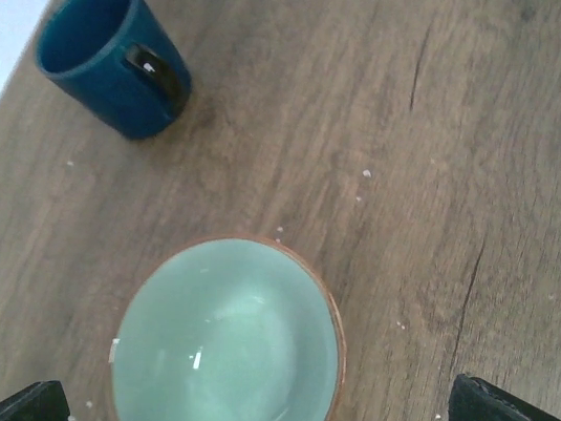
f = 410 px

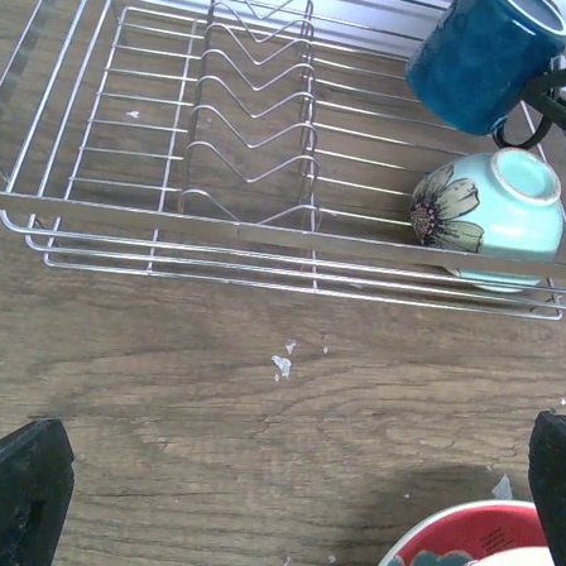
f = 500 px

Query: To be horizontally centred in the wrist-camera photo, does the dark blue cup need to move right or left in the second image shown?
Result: left
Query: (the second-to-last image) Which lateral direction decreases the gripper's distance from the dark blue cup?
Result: left
